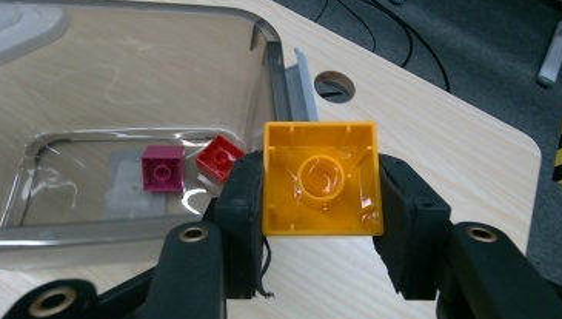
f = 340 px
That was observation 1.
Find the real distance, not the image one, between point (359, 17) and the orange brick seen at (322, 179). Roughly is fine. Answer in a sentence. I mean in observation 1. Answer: It's about 1.57 m.
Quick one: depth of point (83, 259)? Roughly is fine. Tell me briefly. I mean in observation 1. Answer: Depth: 0.25 m.
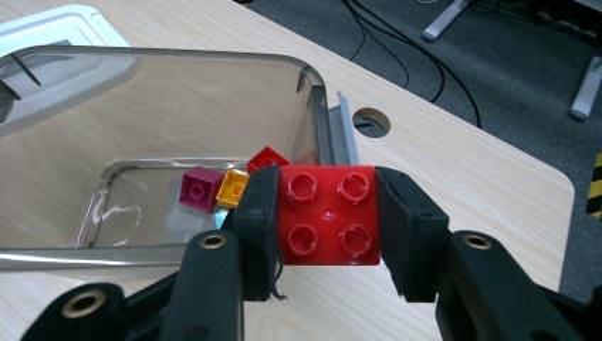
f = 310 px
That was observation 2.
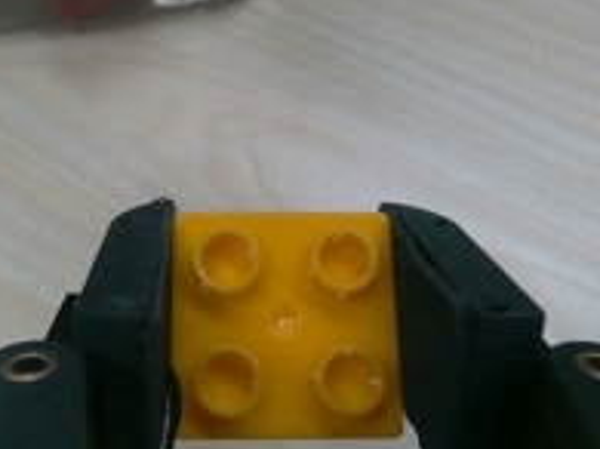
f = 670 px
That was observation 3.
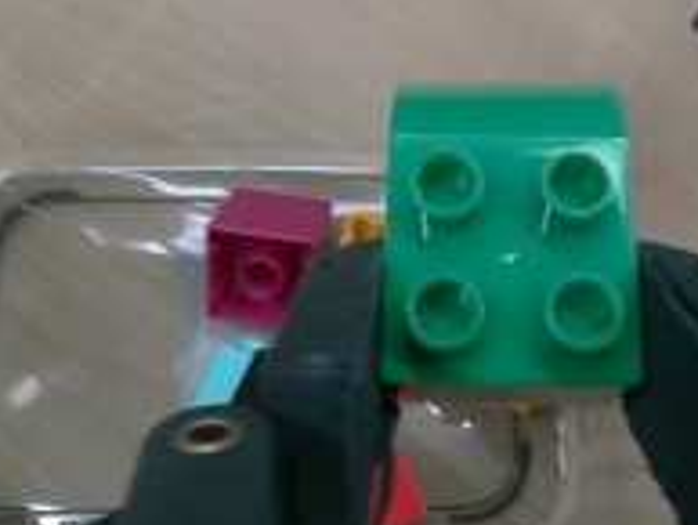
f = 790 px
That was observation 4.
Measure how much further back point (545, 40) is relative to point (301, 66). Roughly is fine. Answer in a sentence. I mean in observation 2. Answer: Depth difference is 1.45 m.
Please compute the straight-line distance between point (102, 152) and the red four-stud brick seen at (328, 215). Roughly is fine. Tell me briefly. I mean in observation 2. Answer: Close to 0.31 m.
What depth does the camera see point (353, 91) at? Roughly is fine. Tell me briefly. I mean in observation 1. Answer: Close to 0.40 m.
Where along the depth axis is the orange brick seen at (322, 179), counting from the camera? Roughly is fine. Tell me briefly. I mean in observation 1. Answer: Approximately 0.10 m.
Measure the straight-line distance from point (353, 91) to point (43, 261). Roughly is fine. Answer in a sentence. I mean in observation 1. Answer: I get 0.33 m.
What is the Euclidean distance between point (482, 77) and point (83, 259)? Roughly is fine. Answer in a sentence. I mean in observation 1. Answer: It comes to 1.59 m.
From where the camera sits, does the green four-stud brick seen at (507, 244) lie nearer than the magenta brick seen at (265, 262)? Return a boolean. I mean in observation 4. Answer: true
